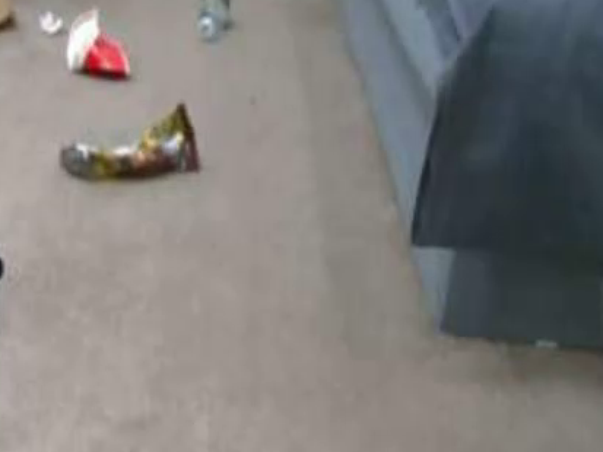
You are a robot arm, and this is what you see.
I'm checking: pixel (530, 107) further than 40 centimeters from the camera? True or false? True
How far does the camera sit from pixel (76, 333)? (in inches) 28.1 inches
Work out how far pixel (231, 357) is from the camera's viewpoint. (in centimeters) 71.5 centimeters
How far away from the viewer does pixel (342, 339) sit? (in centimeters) 76.2 centimeters
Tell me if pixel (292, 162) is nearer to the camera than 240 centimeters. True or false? True
